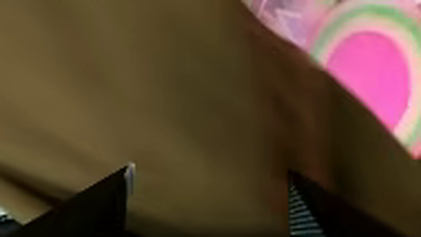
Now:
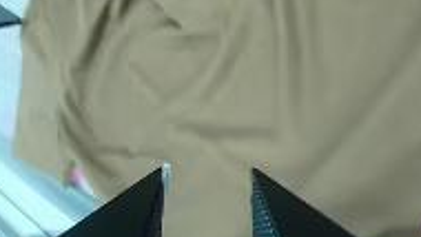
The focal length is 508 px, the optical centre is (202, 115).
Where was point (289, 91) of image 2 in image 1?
out of view
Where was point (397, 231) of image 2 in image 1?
out of view
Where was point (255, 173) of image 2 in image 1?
on the gripper
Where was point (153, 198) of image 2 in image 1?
on the gripper
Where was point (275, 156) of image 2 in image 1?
out of view
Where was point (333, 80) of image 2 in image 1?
out of view
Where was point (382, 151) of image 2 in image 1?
out of view
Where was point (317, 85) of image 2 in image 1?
out of view
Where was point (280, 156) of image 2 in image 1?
out of view
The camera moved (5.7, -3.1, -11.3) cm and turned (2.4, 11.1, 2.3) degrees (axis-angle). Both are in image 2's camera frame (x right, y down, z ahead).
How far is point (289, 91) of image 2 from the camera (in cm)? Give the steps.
In image 1: out of view, so can't triangulate
Estimated depth: about 38.8 cm
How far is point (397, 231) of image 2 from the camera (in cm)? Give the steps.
In image 1: out of view, so can't triangulate
Estimated depth: about 32.6 cm
